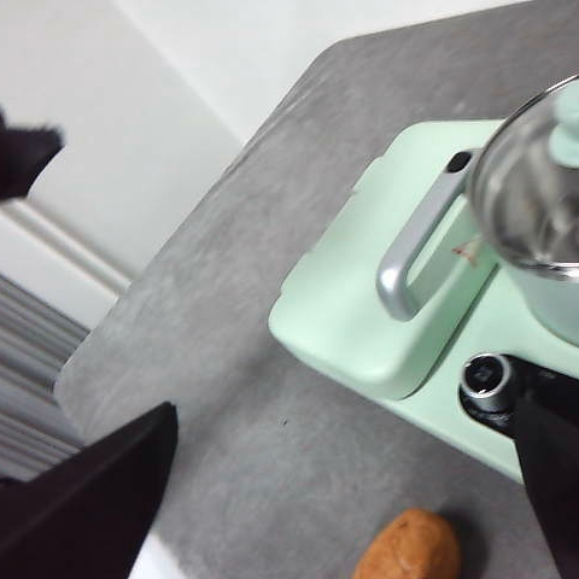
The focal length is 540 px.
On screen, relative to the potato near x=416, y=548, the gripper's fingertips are higher.
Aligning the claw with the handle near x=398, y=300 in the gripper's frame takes 1.4 inches right and 2.8 inches down.
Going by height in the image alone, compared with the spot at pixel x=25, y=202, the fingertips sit lower.
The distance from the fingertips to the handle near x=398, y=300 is 9.9 inches.
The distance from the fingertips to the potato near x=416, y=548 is 9.8 inches.
